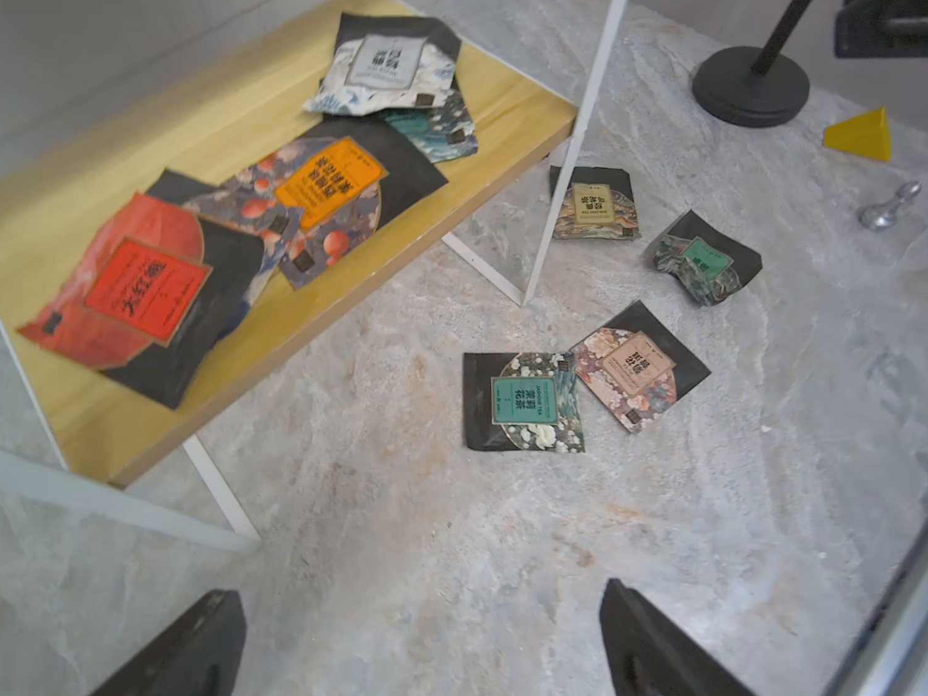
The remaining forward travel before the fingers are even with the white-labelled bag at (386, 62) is 208 millimetres.
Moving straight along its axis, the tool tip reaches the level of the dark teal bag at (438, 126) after 178 millimetres.
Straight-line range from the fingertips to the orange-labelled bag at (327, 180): 175 millimetres.
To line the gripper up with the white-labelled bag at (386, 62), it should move 21 millimetres left and 123 millimetres up.
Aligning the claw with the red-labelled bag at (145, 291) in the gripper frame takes 117 millimetres left and 35 millimetres up.
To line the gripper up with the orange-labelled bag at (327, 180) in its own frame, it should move 47 millimetres left and 72 millimetres up.
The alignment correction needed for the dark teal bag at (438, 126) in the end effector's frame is 7 millimetres right and 94 millimetres up.
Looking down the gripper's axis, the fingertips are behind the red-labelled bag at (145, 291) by 108 millimetres.
